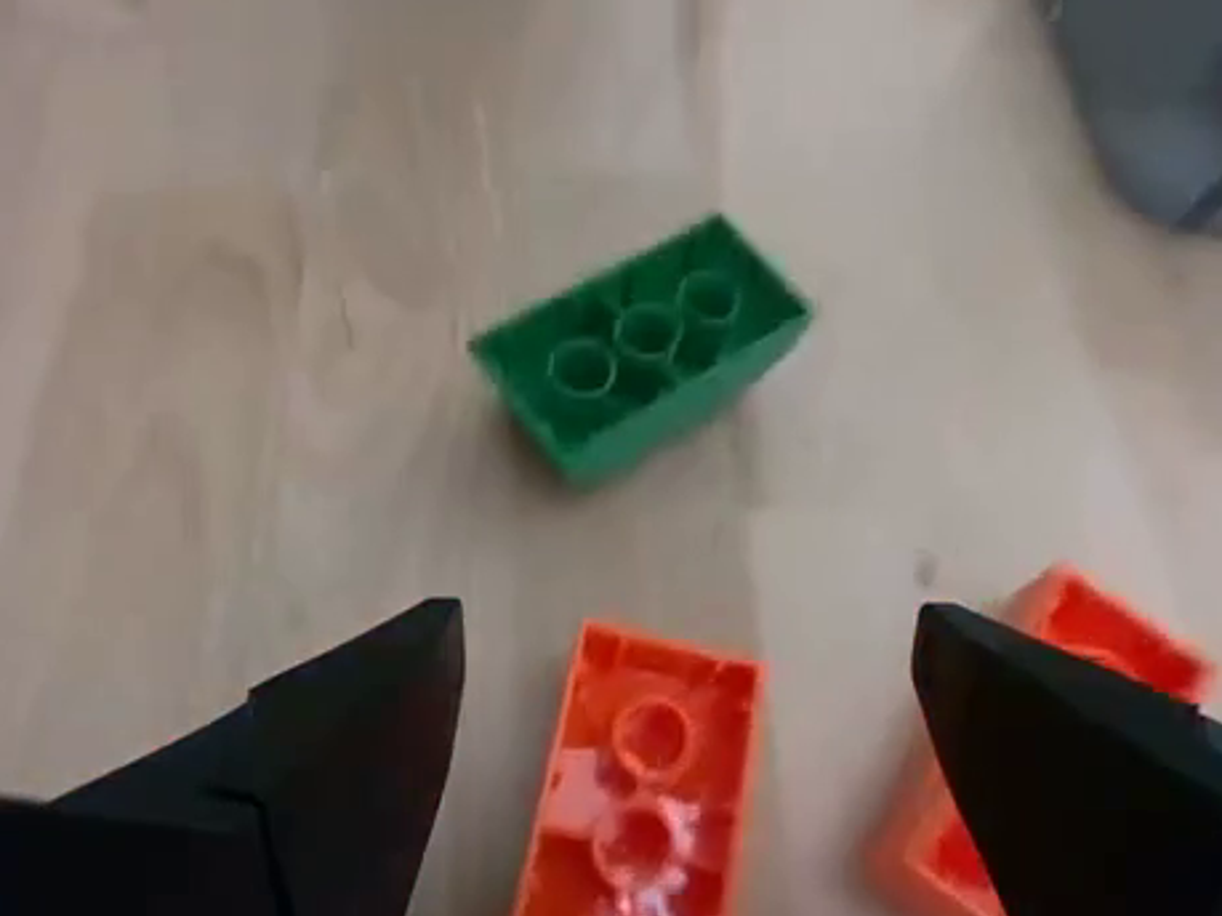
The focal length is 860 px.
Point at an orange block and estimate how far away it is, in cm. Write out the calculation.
Location: (640, 802)
Edges: (545, 788), (741, 837)
Span in pixels = √((741 - 545)² + (837 - 788)²) = 202 px
Physical span ≈ 3.1 cm
Depth = focal length · physical span / span in pixels = 860 · 3.1 / 202 = 13.2 cm
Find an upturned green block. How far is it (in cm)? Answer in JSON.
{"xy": [640, 350], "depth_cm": 17.4}
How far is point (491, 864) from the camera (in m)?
0.146
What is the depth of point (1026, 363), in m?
0.208
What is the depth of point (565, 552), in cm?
17.2
